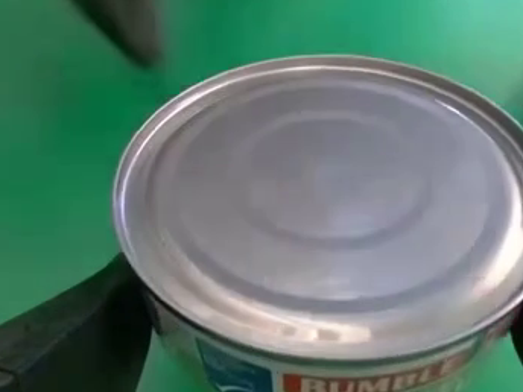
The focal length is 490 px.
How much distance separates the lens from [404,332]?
75 millimetres

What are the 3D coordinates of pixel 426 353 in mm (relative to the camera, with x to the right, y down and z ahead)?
(25, 24, 73)

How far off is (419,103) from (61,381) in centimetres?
8.4

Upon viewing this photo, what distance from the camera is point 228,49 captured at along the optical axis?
9.88 inches

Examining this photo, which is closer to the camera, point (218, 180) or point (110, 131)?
point (218, 180)

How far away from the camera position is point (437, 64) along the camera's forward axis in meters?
0.262

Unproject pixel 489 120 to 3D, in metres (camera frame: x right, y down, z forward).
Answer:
(0.048, -0.016, 0.102)

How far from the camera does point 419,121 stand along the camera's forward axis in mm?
101

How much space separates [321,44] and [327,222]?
7.60 inches

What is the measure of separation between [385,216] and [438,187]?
0.040ft

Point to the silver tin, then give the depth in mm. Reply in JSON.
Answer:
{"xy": [334, 229], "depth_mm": 87}

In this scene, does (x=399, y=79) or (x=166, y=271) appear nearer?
(x=166, y=271)

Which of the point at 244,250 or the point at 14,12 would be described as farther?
the point at 14,12

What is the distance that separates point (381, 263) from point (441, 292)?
0.035 ft

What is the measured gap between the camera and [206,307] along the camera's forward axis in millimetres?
79

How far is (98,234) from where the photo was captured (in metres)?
0.187

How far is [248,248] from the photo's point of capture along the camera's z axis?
0.086 m

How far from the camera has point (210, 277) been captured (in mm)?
82
